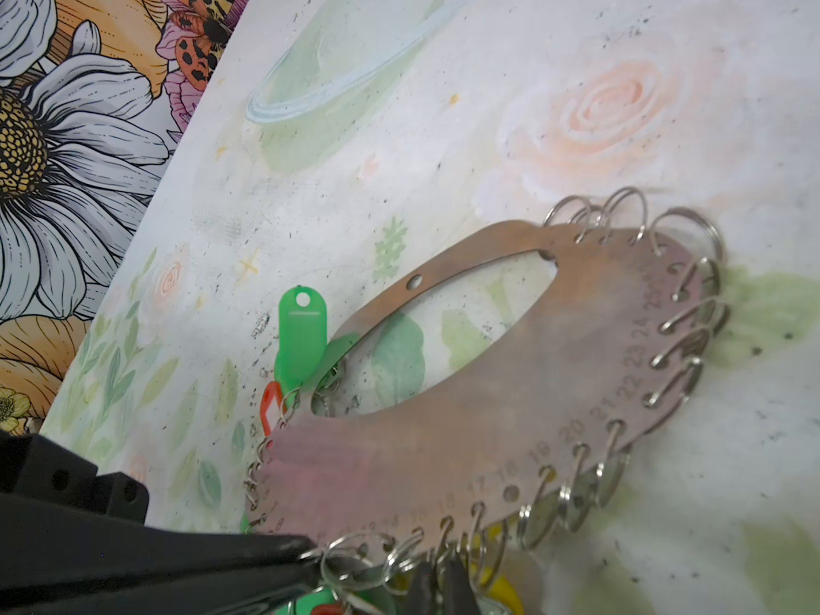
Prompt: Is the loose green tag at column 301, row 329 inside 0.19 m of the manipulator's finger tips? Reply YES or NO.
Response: YES

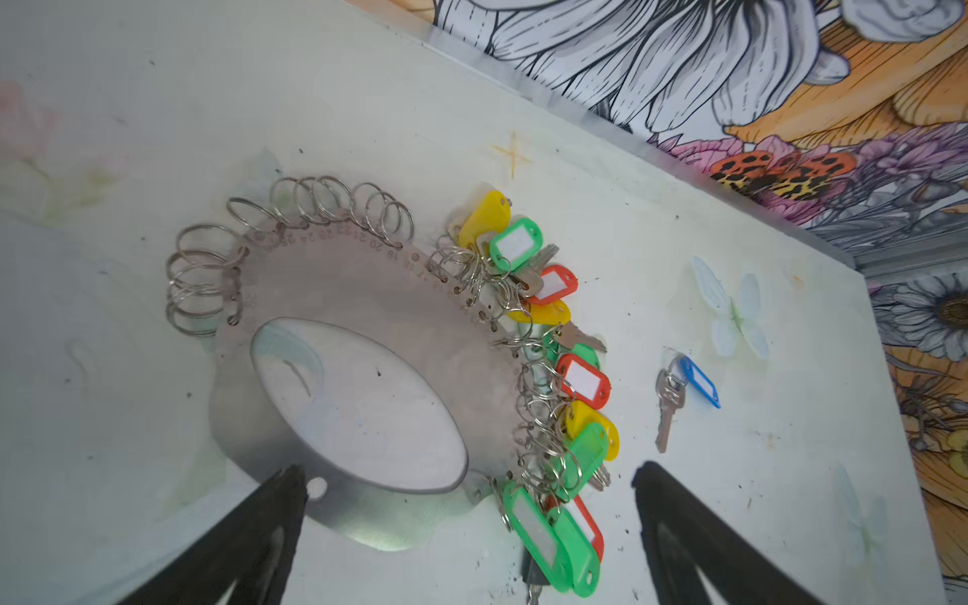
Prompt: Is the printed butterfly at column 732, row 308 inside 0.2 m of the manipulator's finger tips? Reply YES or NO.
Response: NO

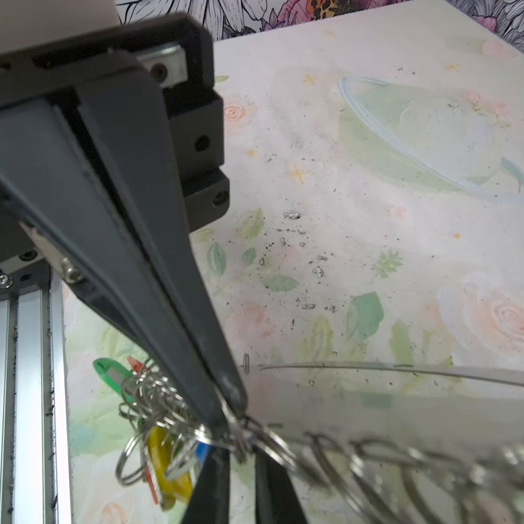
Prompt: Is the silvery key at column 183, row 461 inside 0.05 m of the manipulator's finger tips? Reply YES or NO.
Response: YES

